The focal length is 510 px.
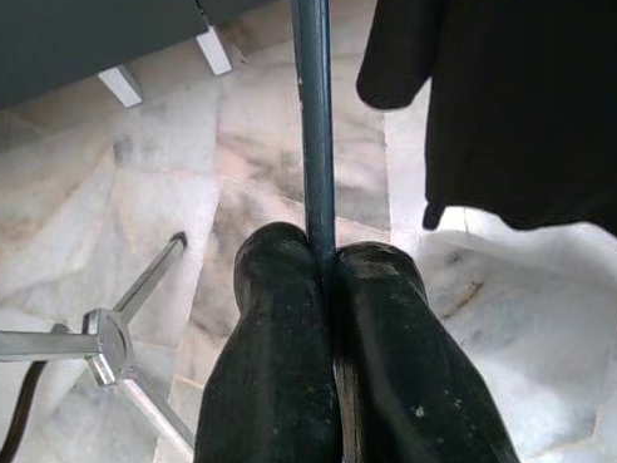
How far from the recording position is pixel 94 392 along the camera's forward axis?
33.33 inches

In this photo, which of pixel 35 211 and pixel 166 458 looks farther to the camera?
pixel 35 211

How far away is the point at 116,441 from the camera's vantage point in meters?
0.815

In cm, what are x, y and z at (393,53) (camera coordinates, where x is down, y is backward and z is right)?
(-12.7, -36.4, 6.0)

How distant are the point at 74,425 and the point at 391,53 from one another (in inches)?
31.23

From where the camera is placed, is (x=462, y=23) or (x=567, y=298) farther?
(x=567, y=298)

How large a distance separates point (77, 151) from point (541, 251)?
0.878 meters

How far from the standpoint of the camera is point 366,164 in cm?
90.1

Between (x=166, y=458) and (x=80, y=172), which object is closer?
(x=166, y=458)

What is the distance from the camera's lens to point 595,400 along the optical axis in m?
0.728

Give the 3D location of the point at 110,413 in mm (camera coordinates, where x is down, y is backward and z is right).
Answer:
(303, -831, -329)

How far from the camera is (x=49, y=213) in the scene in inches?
38.32

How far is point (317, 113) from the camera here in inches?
3.38

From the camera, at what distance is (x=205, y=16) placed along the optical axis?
74.9cm

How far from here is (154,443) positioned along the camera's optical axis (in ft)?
2.638

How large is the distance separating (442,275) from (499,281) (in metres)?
0.087

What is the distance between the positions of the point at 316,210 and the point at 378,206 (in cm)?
79.0

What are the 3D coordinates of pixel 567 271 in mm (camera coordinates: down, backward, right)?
(61, -790, 395)

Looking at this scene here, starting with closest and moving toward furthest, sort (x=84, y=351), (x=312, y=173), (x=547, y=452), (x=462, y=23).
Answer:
(x=312, y=173) → (x=462, y=23) → (x=84, y=351) → (x=547, y=452)

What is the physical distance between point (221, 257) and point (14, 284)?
1.346 feet

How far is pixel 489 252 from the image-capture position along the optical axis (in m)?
0.818

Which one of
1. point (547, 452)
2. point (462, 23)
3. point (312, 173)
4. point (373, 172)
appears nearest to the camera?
point (312, 173)

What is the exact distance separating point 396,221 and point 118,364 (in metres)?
0.500
